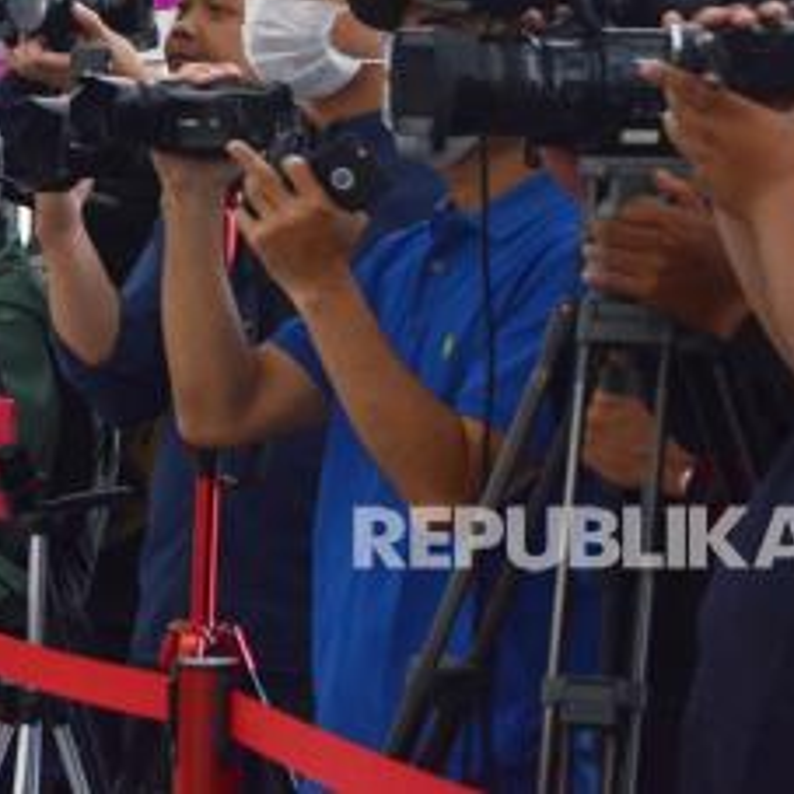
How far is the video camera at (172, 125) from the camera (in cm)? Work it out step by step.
Edges: (0, 130), (366, 149)
True size ≈ 35.2 cm
Size in pixels = √((366 − 0)² + (149 − 130)²) = 366 px
Focal length ≈ 6230 px
Distance = focal length × true size / size in pixels = 6230 × 35.2 / 366 = 599.2 cm
